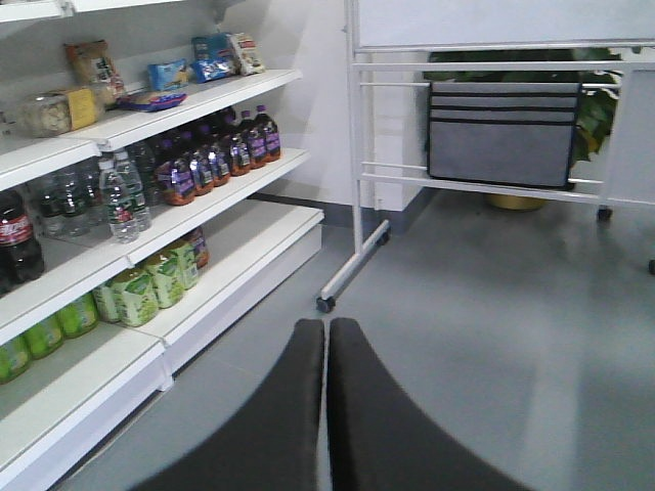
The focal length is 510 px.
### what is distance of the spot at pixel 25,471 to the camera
It's 98.7 cm away.

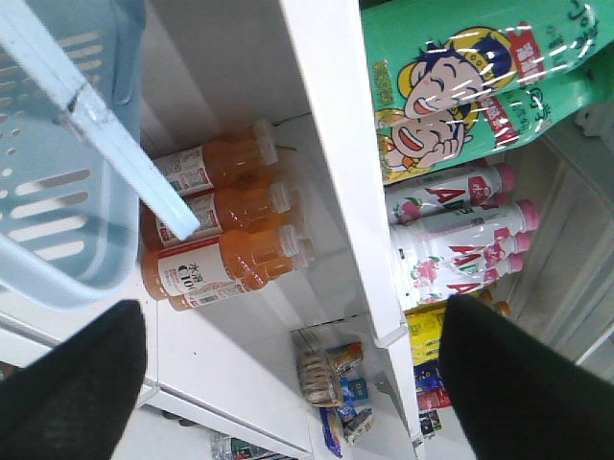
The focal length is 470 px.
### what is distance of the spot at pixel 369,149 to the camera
It's 24.5 cm away.

